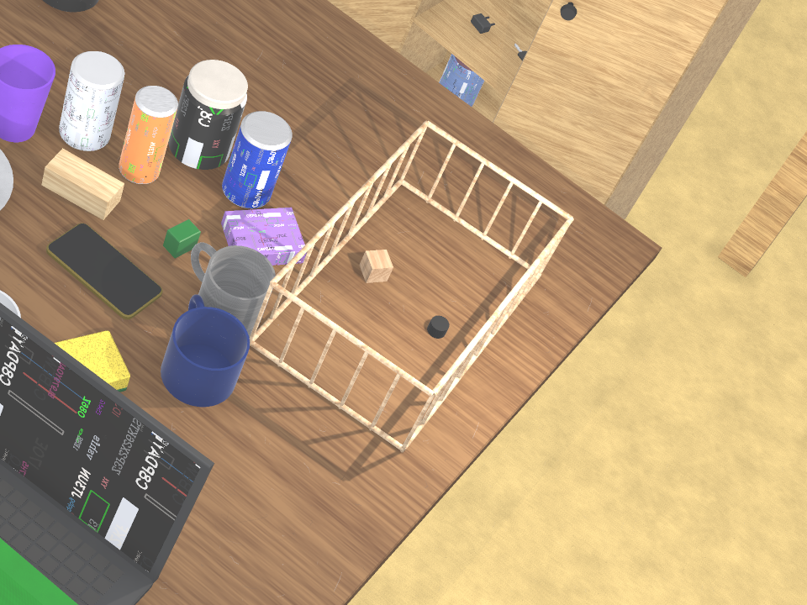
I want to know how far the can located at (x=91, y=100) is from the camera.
6.6 feet
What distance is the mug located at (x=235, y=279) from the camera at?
6.6 feet
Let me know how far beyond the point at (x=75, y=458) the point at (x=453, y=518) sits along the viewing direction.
3.3 feet
